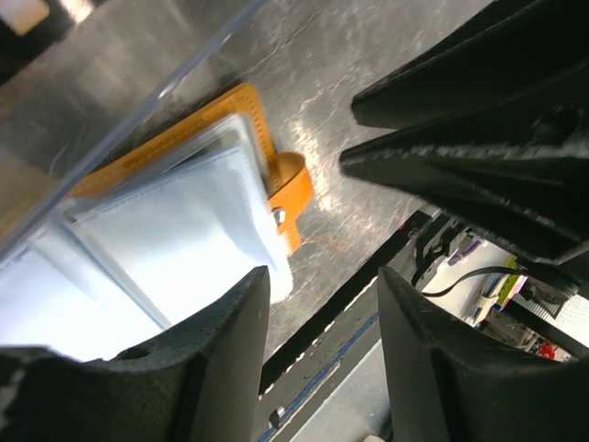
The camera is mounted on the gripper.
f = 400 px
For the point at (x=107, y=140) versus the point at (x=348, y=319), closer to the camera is the point at (x=107, y=140).
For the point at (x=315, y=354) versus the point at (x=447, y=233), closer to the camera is the point at (x=315, y=354).
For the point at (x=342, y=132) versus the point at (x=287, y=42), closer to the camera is the point at (x=287, y=42).
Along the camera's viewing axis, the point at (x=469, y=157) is 0.098 meters out.
